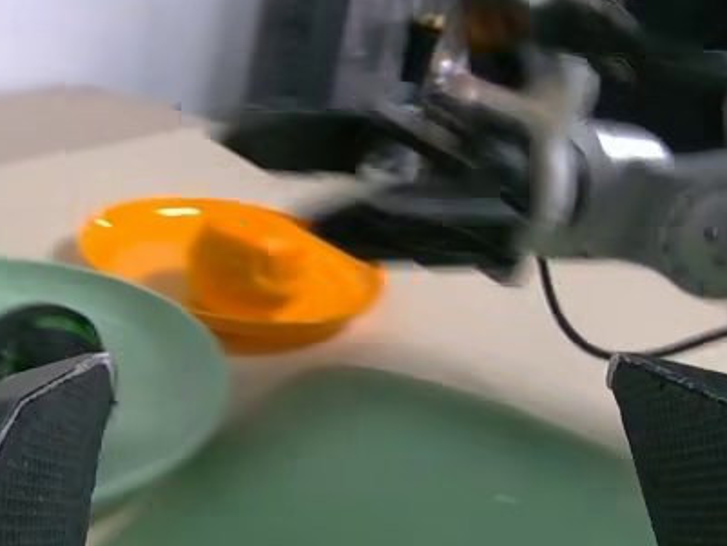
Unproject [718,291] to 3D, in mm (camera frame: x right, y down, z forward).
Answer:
(152, 8, 319)

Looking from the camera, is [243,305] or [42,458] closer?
[42,458]

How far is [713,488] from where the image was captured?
0.080 metres

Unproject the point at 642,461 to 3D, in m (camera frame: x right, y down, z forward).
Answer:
(0.036, 0.025, 0.095)

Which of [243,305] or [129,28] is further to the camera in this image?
[129,28]

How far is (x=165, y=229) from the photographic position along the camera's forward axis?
490 mm

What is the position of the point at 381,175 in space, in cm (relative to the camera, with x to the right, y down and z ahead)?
(0.7, -4.2, 31.5)

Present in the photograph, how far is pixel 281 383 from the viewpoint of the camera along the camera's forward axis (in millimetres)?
350

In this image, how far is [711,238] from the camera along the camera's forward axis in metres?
0.310

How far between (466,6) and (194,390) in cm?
19.8

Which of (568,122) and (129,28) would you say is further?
(129,28)

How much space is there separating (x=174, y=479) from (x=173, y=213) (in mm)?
280

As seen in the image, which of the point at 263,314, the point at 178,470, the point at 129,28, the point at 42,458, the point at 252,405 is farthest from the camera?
the point at 129,28

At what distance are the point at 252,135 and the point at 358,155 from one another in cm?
4.6

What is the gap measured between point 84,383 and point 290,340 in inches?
12.02

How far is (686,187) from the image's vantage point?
0.311 metres

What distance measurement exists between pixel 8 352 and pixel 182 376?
0.093m

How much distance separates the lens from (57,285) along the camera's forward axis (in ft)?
1.189

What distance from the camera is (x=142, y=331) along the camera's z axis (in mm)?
353

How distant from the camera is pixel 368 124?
30.3cm

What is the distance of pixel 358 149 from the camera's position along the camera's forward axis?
1.013 ft

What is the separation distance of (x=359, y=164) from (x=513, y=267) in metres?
0.079

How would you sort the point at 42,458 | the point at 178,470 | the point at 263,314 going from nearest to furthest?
1. the point at 42,458
2. the point at 178,470
3. the point at 263,314
